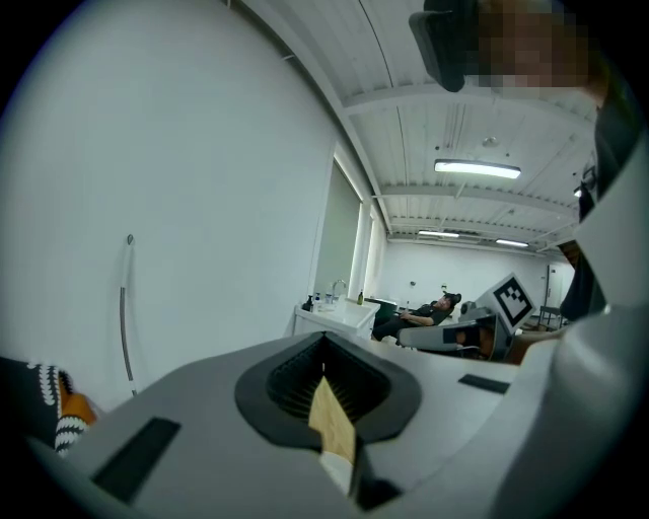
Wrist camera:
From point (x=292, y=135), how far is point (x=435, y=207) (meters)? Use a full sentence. The Euclidean distance from point (x=292, y=135) to point (x=435, y=207) measures 2.79 m.
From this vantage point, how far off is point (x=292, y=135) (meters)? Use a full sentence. Looking through the camera, point (x=292, y=135) is about 0.84 m away.
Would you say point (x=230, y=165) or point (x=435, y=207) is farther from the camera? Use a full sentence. Of point (x=230, y=165) and point (x=435, y=207), the camera is farther from point (x=435, y=207).
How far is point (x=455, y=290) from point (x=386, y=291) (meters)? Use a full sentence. The distance from point (x=455, y=290) to point (x=386, y=291) is 1.84 m.
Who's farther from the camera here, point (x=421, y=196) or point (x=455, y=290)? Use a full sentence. For point (x=421, y=196) versus point (x=455, y=290), the deeper object is point (x=455, y=290).
